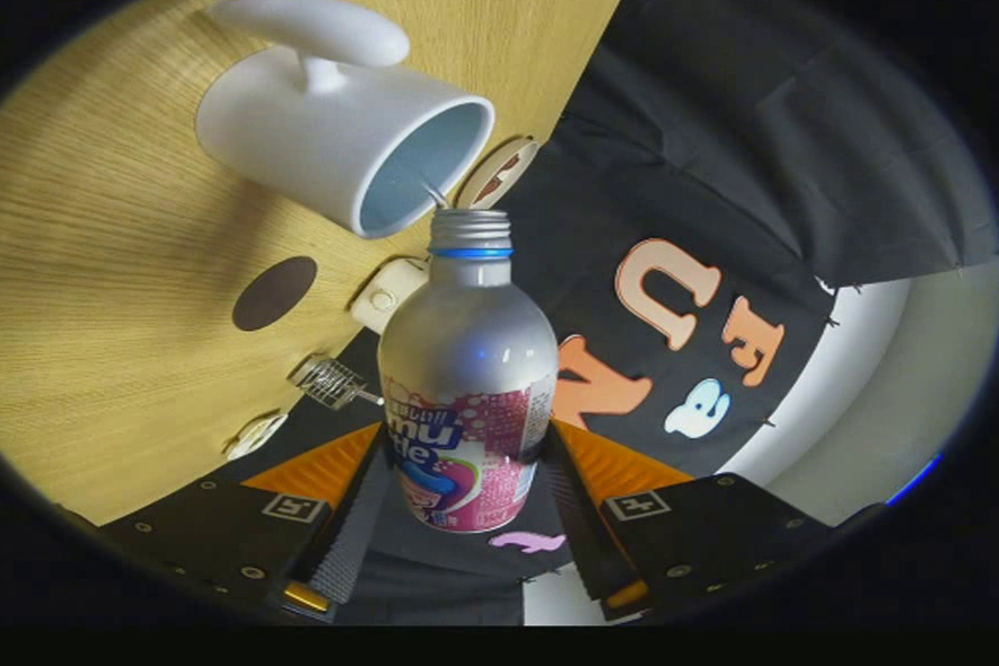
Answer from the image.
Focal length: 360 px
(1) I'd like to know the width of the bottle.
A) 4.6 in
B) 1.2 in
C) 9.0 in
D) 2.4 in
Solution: D
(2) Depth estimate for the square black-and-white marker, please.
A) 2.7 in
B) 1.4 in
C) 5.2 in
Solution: A
